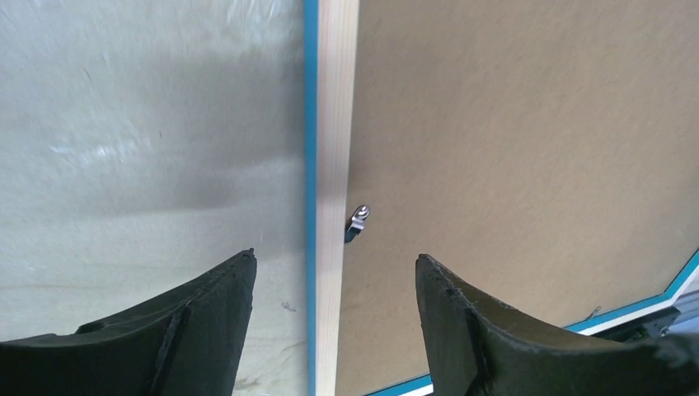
What is the forward (approach-axis) distance from the jaw tips to the small metal clip at [355, 223]?
roughly 42 mm

Estimate the left/right move needed to align the gripper with the small metal clip at [355, 223].
right: 8 mm

